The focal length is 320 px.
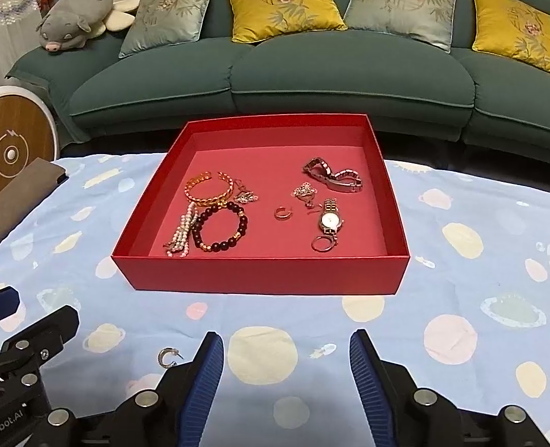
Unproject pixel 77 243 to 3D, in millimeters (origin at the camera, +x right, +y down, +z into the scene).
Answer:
(-242, 19, 333)

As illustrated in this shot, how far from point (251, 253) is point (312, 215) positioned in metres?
0.076

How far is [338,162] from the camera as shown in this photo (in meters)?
0.389

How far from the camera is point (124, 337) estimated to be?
0.240 metres

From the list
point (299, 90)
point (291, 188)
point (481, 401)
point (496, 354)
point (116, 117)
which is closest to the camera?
point (481, 401)

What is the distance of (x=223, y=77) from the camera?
86.9cm

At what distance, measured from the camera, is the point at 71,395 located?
0.199 meters

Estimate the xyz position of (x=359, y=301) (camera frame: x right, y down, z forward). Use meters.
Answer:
(0.069, 0.063, 0.247)

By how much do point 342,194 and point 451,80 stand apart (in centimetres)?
67.3

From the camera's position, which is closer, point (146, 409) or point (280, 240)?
point (146, 409)

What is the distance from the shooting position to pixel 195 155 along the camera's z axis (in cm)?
43.1

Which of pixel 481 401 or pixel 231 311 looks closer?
pixel 481 401

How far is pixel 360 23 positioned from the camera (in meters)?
1.000

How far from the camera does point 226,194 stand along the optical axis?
13.86 inches

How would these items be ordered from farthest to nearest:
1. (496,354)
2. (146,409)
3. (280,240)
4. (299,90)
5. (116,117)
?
1. (116,117)
2. (299,90)
3. (280,240)
4. (496,354)
5. (146,409)

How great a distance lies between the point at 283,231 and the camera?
31.2cm

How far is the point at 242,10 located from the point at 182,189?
3.372ft

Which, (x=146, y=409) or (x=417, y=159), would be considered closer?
(x=146, y=409)

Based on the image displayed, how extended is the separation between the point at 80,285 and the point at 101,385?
122mm

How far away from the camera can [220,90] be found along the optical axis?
2.895 feet

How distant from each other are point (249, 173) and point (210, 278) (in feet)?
0.579

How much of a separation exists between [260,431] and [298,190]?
0.252m

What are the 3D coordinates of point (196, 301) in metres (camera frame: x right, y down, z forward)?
(-0.068, 0.067, 0.262)
